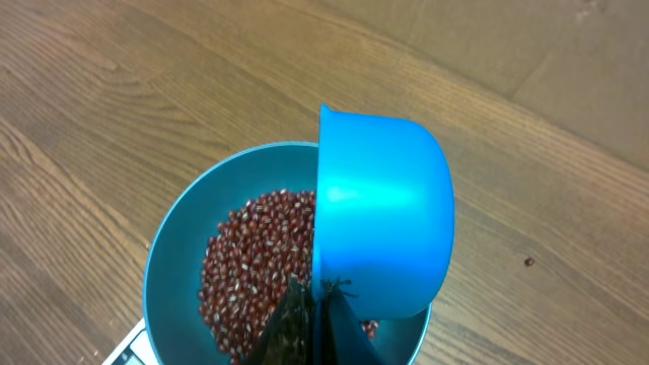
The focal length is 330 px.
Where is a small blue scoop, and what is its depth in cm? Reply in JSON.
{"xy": [383, 202], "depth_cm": 9.7}
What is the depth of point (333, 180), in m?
0.10
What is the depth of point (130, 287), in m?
0.28
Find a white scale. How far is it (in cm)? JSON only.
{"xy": [132, 345], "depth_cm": 24.2}
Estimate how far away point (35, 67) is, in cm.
38.3
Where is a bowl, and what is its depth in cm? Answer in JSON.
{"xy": [274, 166], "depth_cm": 23.9}
